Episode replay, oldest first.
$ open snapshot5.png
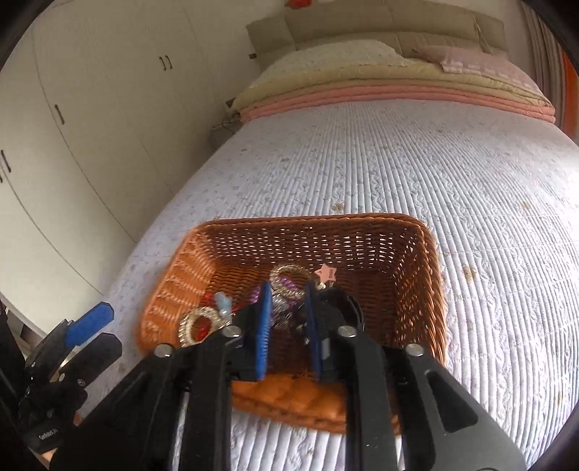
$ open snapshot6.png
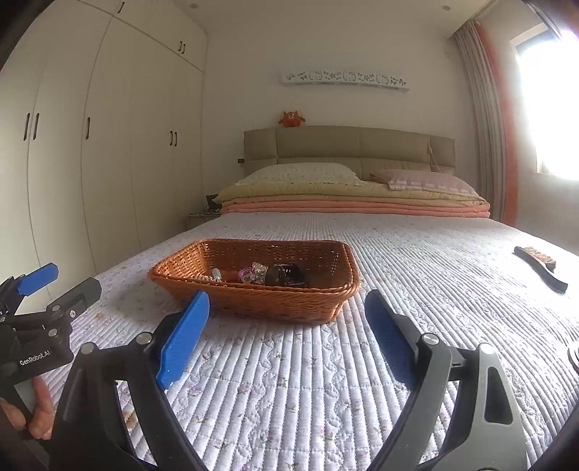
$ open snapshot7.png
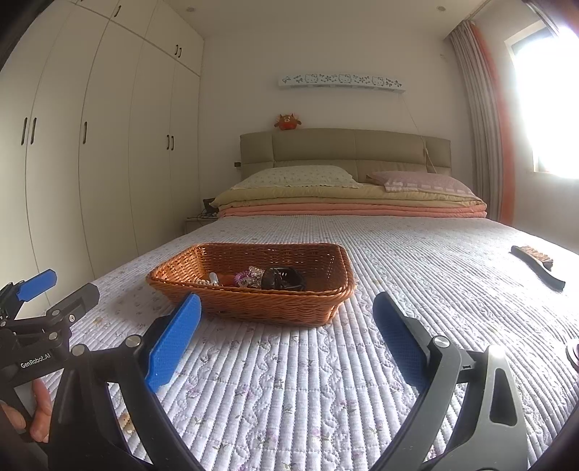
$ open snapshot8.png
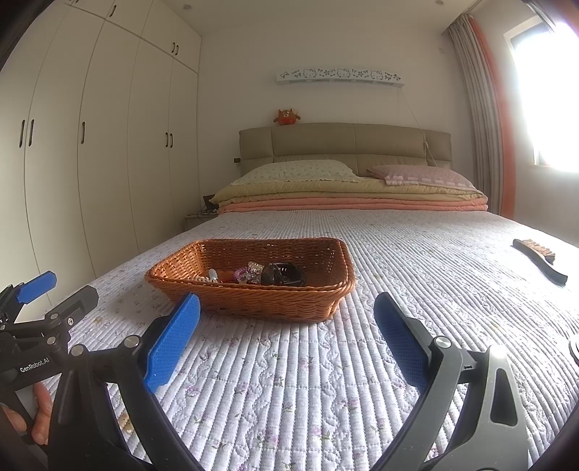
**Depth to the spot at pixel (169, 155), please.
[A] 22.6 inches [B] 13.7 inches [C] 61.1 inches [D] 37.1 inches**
[C]

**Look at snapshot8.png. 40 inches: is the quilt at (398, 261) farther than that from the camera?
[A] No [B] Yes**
[A]

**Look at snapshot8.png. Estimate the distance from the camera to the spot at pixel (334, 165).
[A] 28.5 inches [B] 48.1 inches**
[B]

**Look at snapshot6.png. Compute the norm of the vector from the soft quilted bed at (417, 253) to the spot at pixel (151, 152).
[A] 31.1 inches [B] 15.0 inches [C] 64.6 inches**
[C]

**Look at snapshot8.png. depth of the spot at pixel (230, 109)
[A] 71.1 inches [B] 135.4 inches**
[A]

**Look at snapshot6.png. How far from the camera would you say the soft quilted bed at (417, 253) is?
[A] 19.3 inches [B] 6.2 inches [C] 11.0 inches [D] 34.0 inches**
[A]

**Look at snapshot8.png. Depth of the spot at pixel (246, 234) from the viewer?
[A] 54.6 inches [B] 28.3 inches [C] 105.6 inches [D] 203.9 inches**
[B]

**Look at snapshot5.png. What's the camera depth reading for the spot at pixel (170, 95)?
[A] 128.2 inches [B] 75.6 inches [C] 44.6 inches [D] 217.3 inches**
[C]

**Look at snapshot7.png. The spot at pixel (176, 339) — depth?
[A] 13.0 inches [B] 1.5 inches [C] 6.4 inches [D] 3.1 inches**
[D]

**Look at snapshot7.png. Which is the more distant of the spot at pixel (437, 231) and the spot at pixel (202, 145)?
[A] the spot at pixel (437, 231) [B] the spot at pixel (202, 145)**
[B]

